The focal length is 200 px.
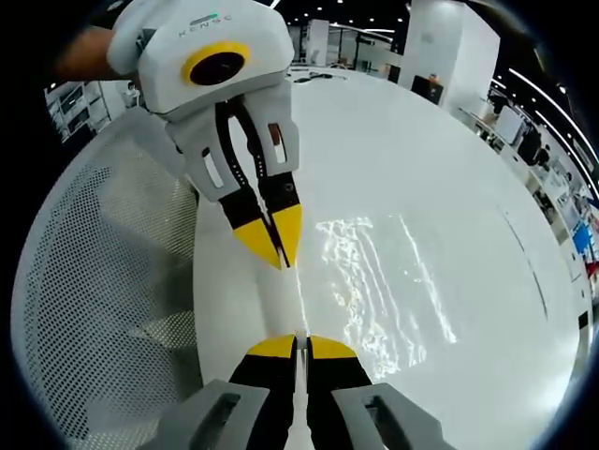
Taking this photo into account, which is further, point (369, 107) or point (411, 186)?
point (369, 107)

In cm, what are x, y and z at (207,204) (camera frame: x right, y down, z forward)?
(-11.8, -4.6, 22.8)

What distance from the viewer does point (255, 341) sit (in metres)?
0.147

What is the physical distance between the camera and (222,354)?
138 millimetres

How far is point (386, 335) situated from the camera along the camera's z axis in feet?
0.499

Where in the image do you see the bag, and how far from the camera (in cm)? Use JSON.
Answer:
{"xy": [374, 280], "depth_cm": 18.2}

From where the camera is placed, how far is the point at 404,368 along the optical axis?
133 mm

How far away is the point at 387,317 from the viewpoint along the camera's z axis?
162 mm

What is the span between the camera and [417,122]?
0.473 metres

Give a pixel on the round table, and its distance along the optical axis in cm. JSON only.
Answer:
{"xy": [430, 159], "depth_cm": 33.0}

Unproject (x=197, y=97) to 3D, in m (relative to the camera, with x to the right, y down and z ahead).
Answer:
(-0.052, -0.073, 0.071)

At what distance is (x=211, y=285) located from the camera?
0.564 ft

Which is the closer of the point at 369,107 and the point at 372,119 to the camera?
the point at 372,119

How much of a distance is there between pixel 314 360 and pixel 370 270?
0.421ft

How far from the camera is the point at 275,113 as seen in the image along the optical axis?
0.100 meters

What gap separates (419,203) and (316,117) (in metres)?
0.301

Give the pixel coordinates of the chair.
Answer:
[103,272]

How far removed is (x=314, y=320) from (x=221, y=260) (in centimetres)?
10.7

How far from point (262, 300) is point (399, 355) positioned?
0.445 feet

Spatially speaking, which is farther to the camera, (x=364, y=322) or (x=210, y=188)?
(x=364, y=322)
